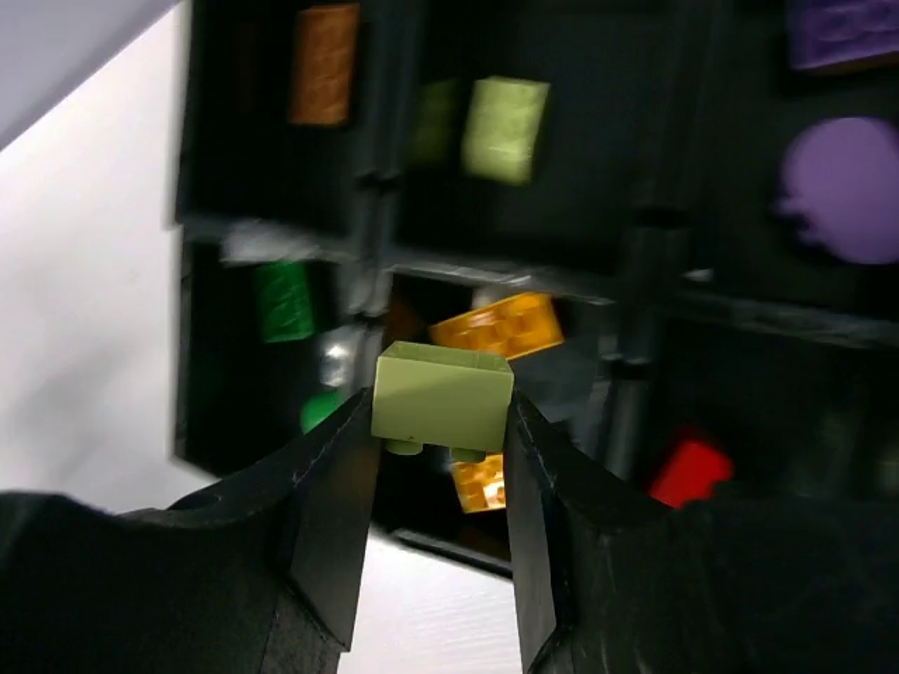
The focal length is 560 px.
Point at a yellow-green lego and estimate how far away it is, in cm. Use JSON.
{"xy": [507, 106], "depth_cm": 27.9}
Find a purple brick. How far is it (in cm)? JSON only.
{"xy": [835, 31], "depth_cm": 22.7}
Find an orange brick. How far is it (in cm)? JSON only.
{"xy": [326, 28], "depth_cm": 30.3}
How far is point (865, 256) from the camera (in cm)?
23.3
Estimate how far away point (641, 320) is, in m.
0.218
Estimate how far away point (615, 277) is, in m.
0.215
